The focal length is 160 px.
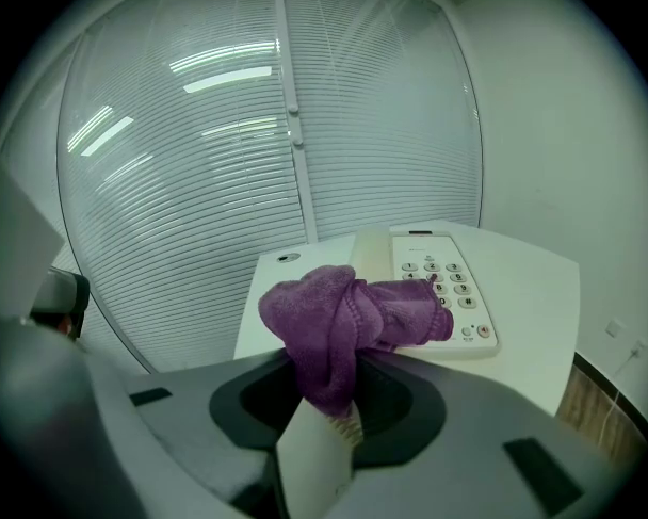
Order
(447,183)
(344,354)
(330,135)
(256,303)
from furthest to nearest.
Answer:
(447,183) > (330,135) > (256,303) > (344,354)

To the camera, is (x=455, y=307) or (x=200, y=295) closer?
(x=455, y=307)

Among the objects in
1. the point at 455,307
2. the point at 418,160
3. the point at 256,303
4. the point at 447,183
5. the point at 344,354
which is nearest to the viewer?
the point at 344,354

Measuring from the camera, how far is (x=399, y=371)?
6.0 cm

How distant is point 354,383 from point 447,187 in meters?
0.96

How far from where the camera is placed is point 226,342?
1.989ft

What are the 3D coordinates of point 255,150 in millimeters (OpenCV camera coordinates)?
(-212, -335, 420)

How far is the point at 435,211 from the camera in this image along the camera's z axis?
699 millimetres

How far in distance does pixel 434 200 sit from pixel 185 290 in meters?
1.15

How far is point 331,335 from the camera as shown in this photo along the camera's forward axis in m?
0.09

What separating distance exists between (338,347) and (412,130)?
829mm

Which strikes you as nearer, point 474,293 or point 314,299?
point 314,299

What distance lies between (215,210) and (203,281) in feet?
0.86

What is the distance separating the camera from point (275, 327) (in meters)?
0.09

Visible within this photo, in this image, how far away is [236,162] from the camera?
41.6 centimetres

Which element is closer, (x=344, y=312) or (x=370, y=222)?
(x=344, y=312)

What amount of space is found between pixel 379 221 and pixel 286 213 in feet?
1.23

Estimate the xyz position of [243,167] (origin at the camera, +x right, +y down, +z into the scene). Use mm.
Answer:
(-248, -283, 429)

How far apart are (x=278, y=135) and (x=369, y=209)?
0.41 metres

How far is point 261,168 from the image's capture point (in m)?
0.45

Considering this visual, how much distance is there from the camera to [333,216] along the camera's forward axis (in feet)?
1.88

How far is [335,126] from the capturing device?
459 millimetres

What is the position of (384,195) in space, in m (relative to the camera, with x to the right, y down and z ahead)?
(0.240, -0.258, 0.598)
